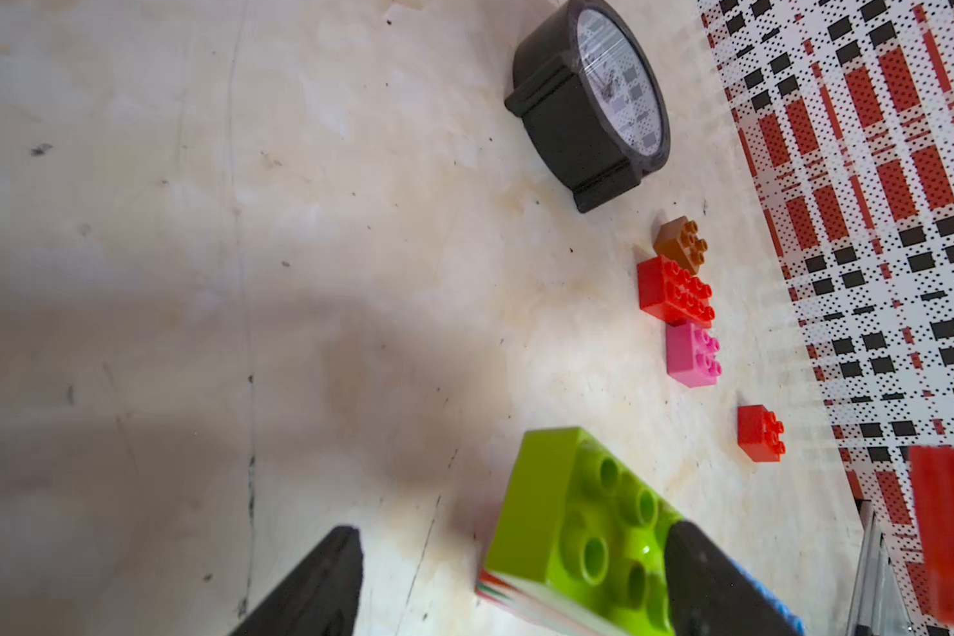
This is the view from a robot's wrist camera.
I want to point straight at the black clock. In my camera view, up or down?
Should be up.
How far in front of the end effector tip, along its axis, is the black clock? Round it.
Close to 18 centimeters.
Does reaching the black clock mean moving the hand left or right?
The black clock? right.
